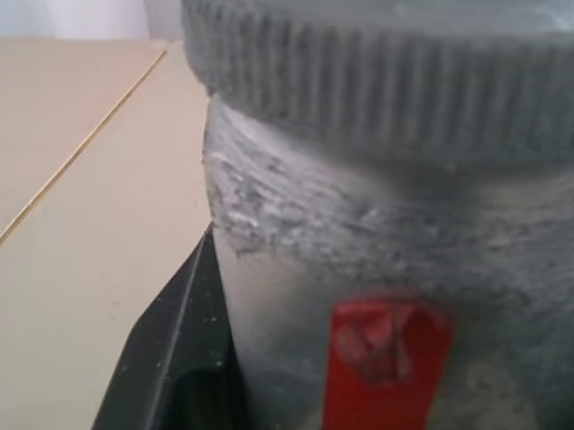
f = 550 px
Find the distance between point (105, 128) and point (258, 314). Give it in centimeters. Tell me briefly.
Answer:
Roughly 47.3 centimetres.
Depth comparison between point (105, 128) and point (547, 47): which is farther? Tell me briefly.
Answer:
Point (105, 128), I'd say.
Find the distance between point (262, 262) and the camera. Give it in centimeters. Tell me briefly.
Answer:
About 5.7 centimetres.
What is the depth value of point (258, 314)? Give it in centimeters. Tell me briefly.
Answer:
Somewhere near 5.9 centimetres.
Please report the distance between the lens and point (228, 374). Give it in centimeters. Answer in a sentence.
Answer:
That's 6.2 centimetres.
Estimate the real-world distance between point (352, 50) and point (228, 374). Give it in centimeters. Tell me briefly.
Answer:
Just about 3.8 centimetres.
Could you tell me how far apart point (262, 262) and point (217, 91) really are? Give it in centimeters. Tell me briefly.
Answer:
1.9 centimetres
